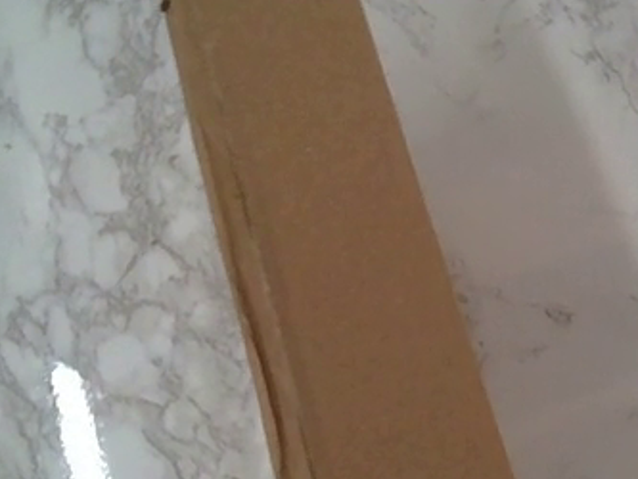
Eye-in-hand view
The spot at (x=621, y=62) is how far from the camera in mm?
378 millimeters
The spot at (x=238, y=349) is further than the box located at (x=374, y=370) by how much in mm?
190 millimeters
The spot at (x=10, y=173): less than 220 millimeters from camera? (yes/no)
no
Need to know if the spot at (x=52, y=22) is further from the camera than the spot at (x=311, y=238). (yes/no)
yes
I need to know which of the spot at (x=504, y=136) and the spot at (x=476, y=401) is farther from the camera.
the spot at (x=504, y=136)
